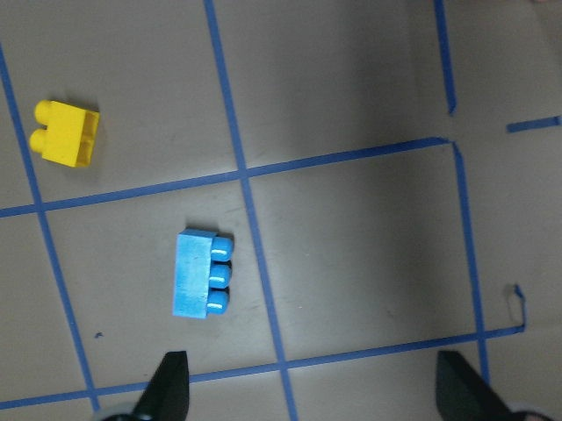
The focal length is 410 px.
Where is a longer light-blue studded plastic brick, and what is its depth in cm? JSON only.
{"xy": [202, 278], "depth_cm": 43.8}
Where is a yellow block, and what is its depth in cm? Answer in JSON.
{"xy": [67, 140], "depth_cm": 42.5}
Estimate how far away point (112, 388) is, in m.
0.495
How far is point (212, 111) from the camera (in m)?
0.442
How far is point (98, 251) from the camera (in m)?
0.470
